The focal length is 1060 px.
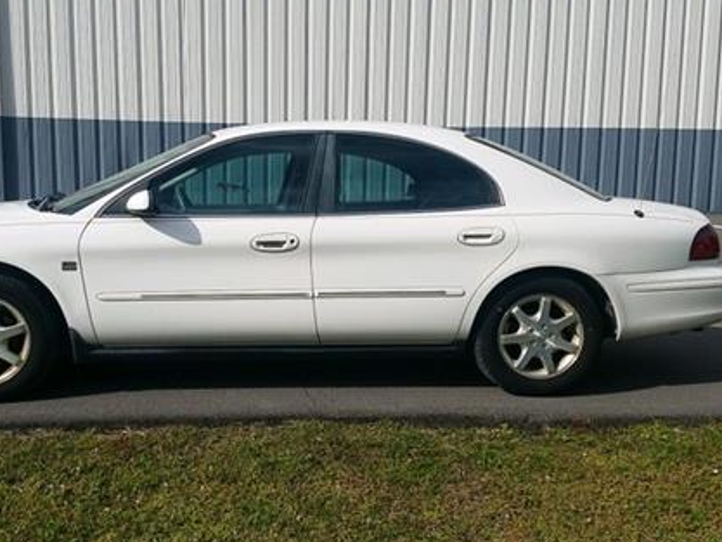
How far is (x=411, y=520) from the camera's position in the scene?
4164 mm

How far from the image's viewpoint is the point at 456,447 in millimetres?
4929

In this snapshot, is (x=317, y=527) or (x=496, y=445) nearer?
(x=317, y=527)

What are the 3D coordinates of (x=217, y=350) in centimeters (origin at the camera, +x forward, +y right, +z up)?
(571, -78, -43)

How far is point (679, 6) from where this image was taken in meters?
15.1

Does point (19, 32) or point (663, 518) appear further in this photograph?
point (19, 32)

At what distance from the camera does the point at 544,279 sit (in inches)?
228

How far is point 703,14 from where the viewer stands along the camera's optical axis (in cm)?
1519

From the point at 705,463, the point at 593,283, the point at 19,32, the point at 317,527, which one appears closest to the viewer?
the point at 317,527

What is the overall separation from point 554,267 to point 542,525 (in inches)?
77.7

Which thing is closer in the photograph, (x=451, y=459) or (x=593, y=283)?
(x=451, y=459)

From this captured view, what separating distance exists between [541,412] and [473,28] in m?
10.1

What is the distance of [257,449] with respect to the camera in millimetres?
4799

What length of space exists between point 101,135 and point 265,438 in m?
10.4

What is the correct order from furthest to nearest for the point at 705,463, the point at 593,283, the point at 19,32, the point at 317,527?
1. the point at 19,32
2. the point at 593,283
3. the point at 705,463
4. the point at 317,527

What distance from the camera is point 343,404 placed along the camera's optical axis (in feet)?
18.4

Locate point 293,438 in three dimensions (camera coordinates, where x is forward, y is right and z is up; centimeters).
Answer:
(494, -32, -78)

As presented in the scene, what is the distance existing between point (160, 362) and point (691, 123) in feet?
36.3

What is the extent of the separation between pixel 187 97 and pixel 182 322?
950 centimetres

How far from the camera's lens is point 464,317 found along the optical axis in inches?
228

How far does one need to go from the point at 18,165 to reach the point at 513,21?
715 cm

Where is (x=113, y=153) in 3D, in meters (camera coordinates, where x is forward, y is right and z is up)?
(14.57, -3.43, 1.63)

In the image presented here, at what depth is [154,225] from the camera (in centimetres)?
553
